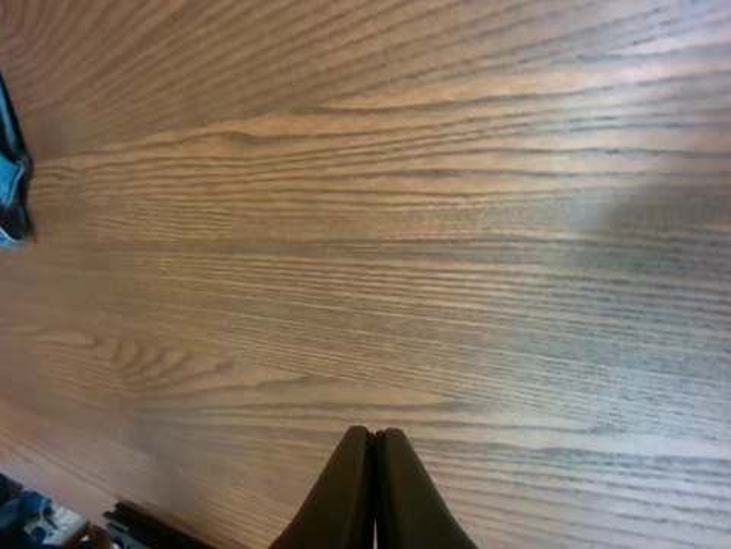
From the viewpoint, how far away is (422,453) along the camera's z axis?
29.2cm

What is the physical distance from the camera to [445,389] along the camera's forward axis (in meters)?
0.270

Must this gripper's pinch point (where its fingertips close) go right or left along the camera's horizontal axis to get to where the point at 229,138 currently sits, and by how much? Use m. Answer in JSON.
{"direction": "left", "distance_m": 0.084}

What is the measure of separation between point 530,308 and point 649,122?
9.2 centimetres

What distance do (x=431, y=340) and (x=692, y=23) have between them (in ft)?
0.576

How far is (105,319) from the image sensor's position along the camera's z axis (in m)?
0.441

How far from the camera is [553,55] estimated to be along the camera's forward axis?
195 millimetres

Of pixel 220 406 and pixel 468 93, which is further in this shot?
pixel 220 406

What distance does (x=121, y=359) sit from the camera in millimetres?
448

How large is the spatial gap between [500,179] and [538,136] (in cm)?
2.4

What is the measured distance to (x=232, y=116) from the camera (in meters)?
0.294

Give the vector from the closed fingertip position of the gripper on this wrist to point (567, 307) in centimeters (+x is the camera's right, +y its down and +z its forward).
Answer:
(9.0, -2.0, 12.7)

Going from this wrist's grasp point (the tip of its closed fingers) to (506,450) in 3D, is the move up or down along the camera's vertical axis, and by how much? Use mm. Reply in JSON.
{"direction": "down", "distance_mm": 59}

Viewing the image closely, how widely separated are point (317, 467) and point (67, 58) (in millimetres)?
346

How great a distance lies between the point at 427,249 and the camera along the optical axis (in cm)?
25.1

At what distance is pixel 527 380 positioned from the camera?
9.55 inches

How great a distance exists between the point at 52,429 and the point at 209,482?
279 mm

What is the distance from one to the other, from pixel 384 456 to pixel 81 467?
624mm

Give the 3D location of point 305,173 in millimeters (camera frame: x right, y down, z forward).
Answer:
(-33, -57, 277)

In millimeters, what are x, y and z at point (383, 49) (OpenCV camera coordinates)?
(8, -106, 232)

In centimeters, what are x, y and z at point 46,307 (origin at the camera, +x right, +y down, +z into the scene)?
(-31.9, 3.3, 49.6)

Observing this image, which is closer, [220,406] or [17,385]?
[220,406]

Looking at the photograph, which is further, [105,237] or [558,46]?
[105,237]

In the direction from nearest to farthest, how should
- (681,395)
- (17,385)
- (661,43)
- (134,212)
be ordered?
(661,43) < (681,395) < (134,212) < (17,385)

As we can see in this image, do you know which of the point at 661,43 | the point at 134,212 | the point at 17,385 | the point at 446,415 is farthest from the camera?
the point at 17,385

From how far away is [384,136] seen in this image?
0.804ft

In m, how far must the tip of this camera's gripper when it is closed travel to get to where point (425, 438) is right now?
0.205
